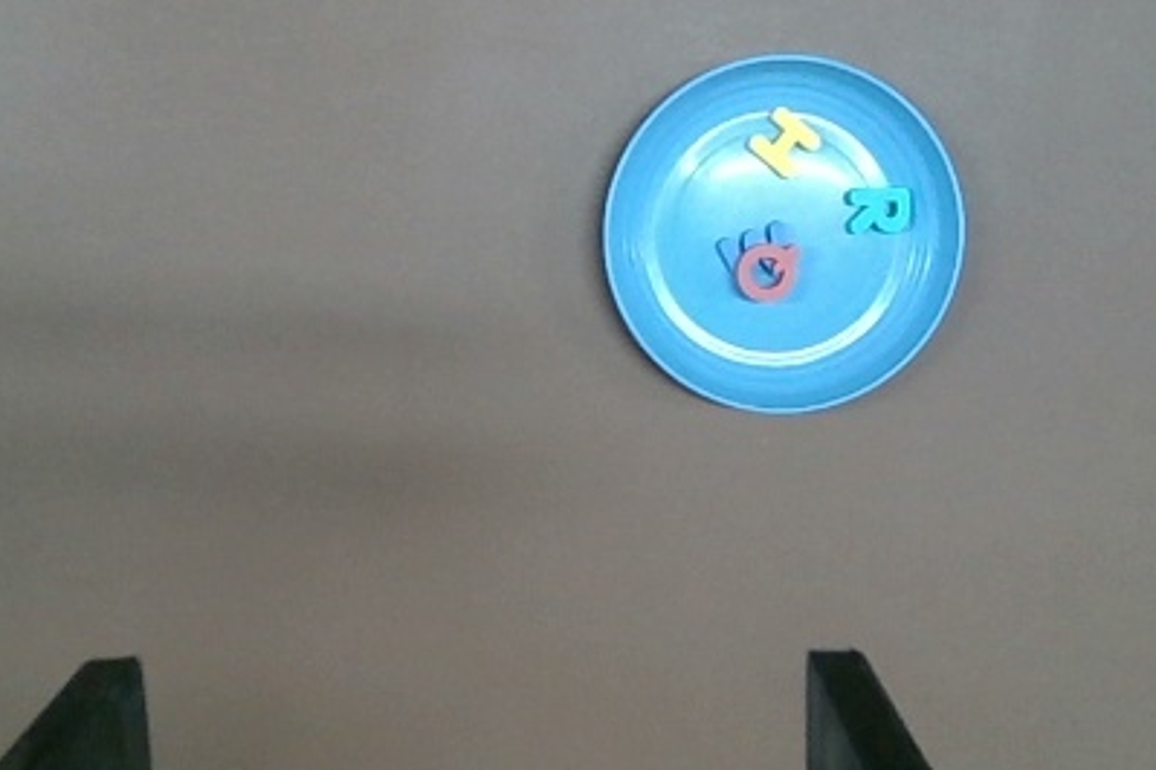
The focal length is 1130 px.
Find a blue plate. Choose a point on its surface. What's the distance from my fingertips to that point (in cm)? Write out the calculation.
Where the fingertips would meet: at (479, 669), depth ≈ 16.4 cm
Blue plate: at (783, 206), depth ≈ 63.3 cm
Forward = object depth - fingertip depth = 63.3 - 16.4 = 46.9 cm
Right of the fingertips ≈ 14.1 cm
Down from the fingertips ≈ -9.1 cm
Total distance = √(forward² + right² + down²) = √(46.9² + 14.1² + (-9.1)²) = 49.8 cm
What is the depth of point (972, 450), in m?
0.647
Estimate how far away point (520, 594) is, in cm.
65.8
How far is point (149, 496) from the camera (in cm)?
65.5
